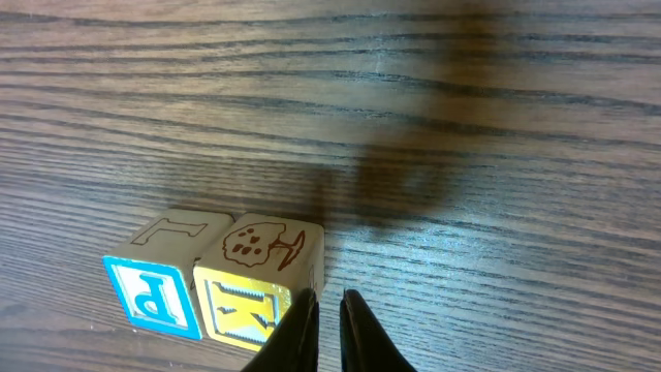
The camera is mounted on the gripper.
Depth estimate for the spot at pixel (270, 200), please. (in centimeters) 11.3 centimeters
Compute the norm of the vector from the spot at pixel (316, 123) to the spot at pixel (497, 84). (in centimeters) 4.7 centimeters
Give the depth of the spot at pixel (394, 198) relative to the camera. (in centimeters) 10.1 centimeters
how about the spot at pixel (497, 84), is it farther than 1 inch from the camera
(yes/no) yes
